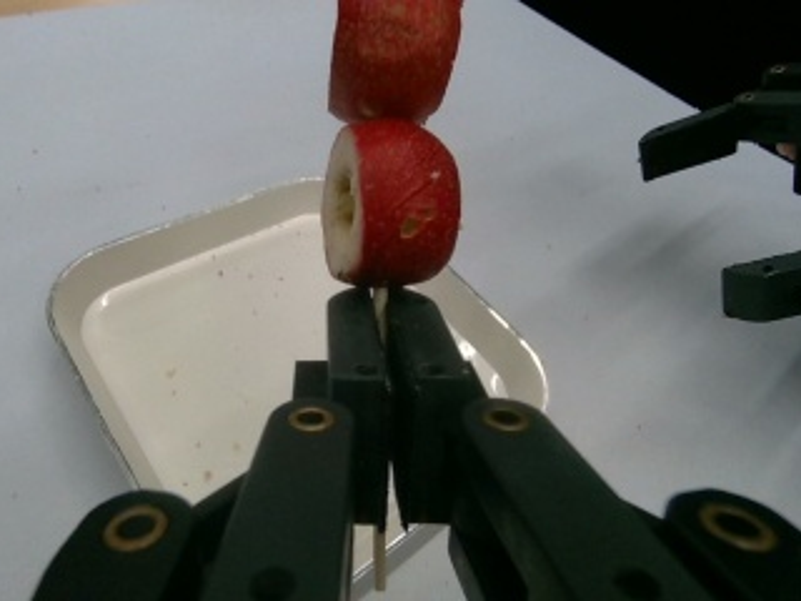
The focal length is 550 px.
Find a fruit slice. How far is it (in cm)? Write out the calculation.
Position in the image: (391, 181)
Edge pixels: (390, 121), (390, 284)
Size in pixels = 284 − 121 = 163 px
Real size ≈ 2.7 cm
Depth = focal length × real size ÷ size in pixels = 550 × 2.7 ÷ 163 = 9.1 cm
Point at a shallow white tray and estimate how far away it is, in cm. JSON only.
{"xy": [186, 306], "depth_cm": 22.0}
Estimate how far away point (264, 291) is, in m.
0.23
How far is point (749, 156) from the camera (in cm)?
38.1
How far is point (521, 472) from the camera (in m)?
0.06
